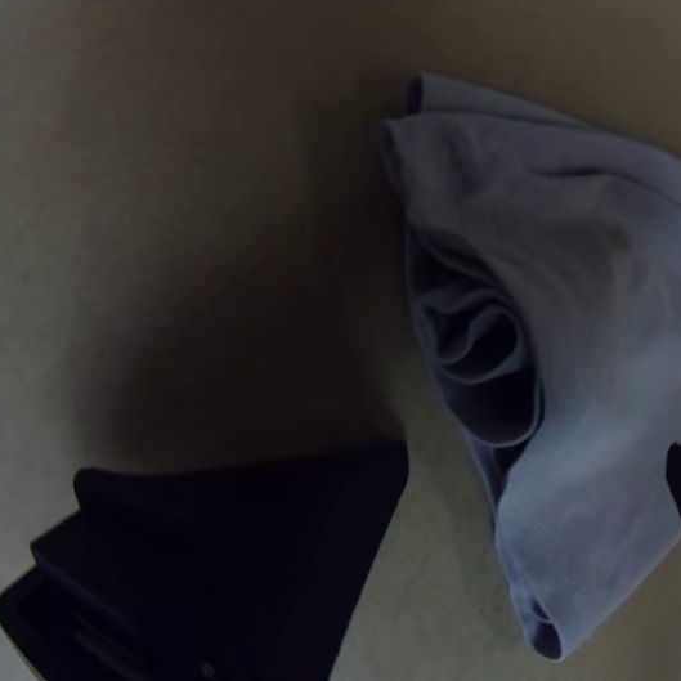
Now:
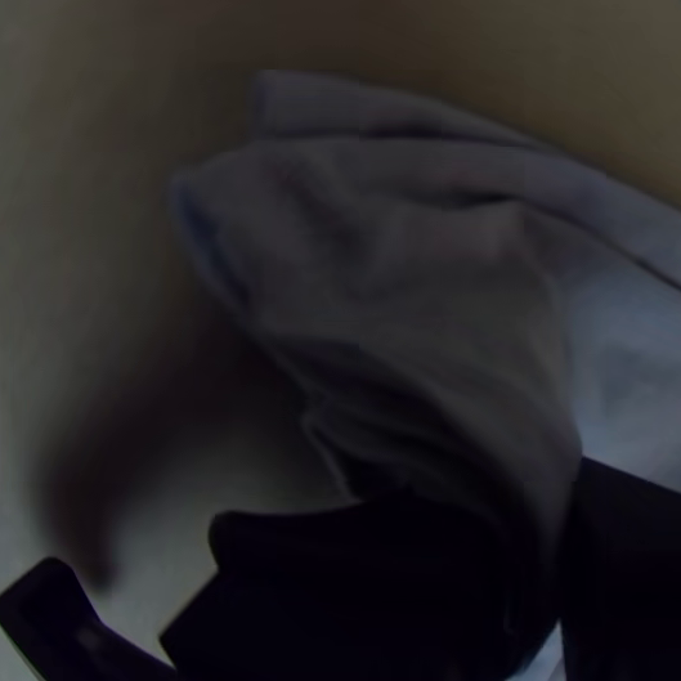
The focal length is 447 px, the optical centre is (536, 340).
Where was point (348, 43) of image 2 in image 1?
[458, 59]
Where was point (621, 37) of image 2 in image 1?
[645, 37]
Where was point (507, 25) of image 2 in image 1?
[560, 38]
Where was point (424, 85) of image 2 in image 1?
[514, 89]
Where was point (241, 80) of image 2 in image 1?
[393, 85]
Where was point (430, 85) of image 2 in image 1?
[518, 89]
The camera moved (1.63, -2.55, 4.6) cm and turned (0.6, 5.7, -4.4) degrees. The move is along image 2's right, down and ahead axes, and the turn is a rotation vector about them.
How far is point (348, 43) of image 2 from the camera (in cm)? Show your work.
Same point in image 1: (458, 59)
Lens distortion: too large to triangulate
Estimated depth ~ 9.4 cm
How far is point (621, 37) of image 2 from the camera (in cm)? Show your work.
Same point in image 1: (645, 37)
Lens distortion: too large to triangulate
Estimated depth ~ 21.9 cm
